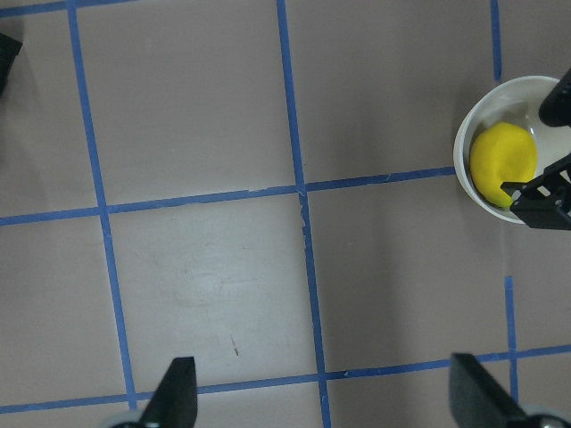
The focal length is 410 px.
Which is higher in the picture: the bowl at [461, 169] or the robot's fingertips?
The bowl at [461, 169]
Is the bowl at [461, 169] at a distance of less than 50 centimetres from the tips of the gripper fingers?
Yes
